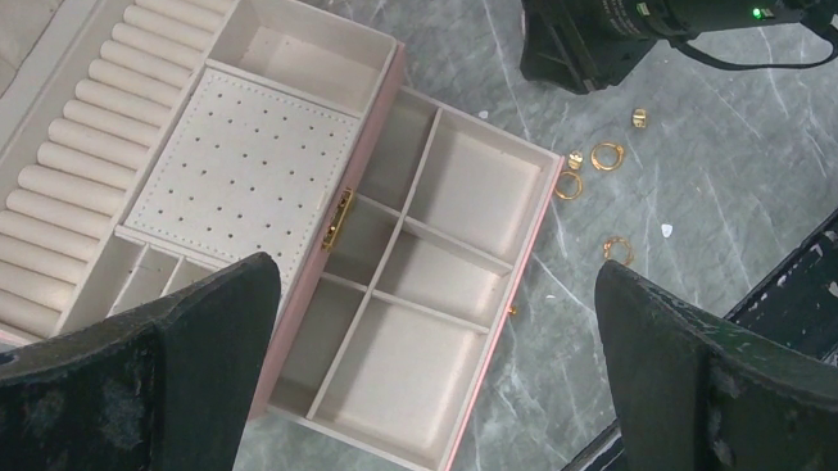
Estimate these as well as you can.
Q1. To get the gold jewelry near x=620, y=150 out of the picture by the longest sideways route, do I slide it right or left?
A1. left

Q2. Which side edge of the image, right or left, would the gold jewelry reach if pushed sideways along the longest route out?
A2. left

